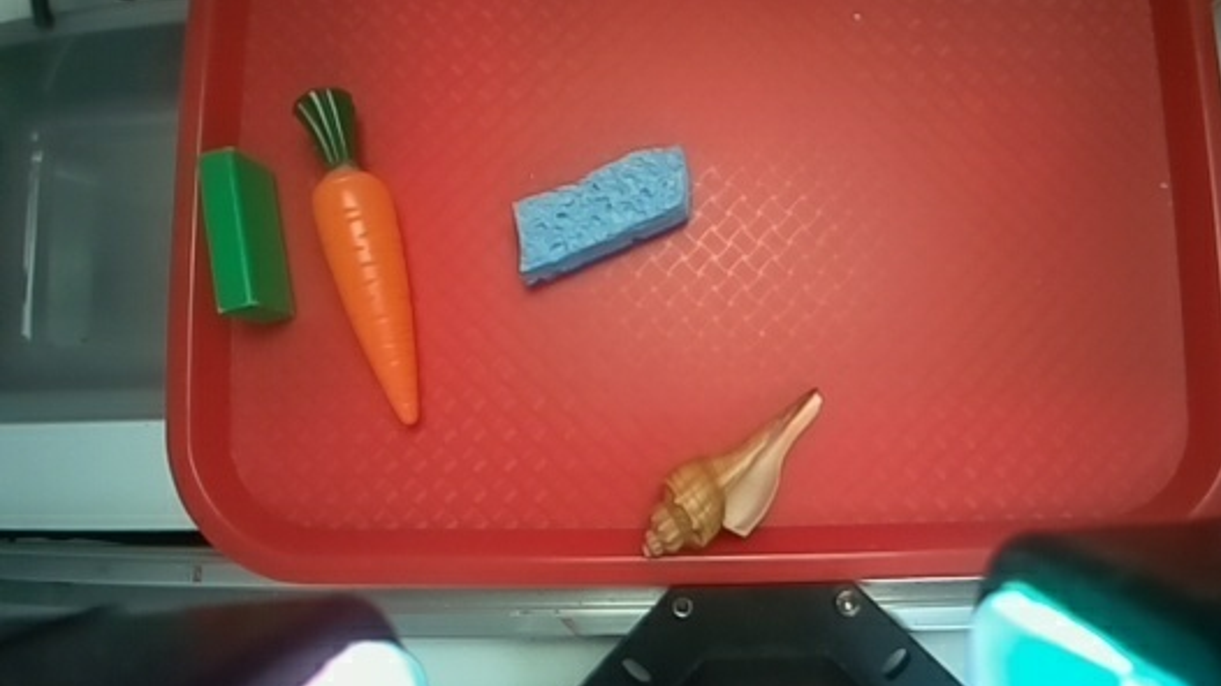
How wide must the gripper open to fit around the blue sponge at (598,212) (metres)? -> Around 0.030 metres
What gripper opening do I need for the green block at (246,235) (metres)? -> Around 0.026 metres
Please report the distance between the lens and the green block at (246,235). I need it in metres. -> Around 0.275 metres
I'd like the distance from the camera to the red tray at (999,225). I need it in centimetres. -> Around 30.1 centimetres
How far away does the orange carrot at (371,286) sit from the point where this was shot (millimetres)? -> Around 275 millimetres
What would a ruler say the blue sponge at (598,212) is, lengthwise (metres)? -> Around 0.069 metres
